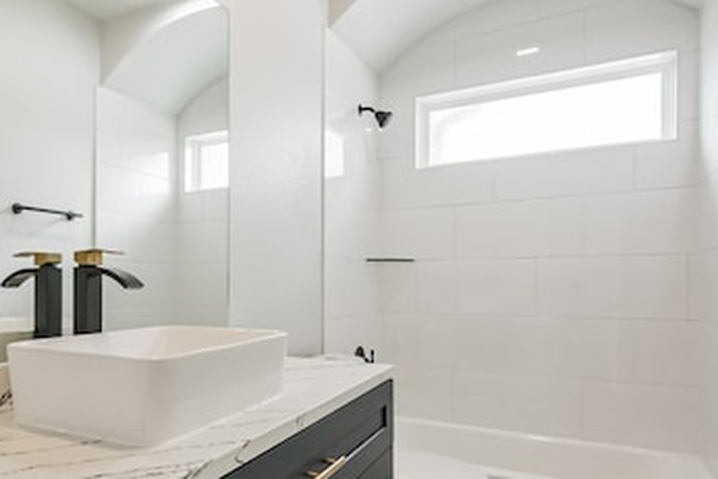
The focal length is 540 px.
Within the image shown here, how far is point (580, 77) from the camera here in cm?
296

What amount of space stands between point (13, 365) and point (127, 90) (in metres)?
0.84

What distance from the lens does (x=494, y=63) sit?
3.03 m

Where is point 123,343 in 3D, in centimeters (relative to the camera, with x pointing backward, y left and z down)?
(-120, 56, 25)

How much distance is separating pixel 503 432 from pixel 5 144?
8.48 feet

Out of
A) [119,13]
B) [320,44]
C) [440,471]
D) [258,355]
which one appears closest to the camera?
[258,355]

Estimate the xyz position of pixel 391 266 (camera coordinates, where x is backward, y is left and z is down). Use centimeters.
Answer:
(-312, -15, 16)

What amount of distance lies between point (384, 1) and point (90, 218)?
77.4 inches

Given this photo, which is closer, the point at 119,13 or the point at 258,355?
the point at 258,355

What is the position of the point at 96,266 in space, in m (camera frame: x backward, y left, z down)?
(-1.17, 0.61, 0.06)

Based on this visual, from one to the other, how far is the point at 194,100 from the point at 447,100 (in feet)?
5.98

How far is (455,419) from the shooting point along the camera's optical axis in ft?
9.69

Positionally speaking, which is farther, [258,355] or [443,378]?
[443,378]

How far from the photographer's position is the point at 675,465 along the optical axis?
2.55m

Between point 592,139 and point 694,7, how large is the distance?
2.12 ft

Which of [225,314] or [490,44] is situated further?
[490,44]

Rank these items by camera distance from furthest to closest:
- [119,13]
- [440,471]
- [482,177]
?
[482,177], [440,471], [119,13]

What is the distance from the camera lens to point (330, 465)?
108cm

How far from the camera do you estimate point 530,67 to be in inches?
117

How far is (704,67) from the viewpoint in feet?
8.74

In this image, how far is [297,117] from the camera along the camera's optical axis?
226 centimetres

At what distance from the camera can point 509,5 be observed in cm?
303

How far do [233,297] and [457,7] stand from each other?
206 centimetres
